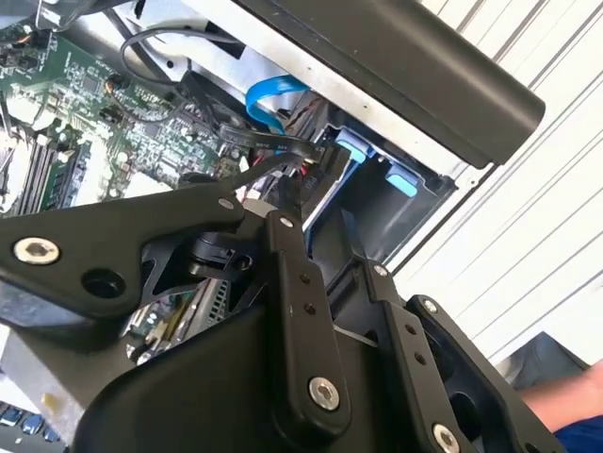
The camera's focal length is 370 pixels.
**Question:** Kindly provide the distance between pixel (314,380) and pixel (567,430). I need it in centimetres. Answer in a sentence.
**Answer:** Taking depth into account, pixel (314,380) and pixel (567,430) are 82.7 cm apart.

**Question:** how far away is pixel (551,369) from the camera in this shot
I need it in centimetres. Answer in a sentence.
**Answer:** The depth of pixel (551,369) is 65.7 cm.

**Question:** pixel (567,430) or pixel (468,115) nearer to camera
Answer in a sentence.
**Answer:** Of pixel (567,430) and pixel (468,115), the shallower in depth is pixel (468,115).

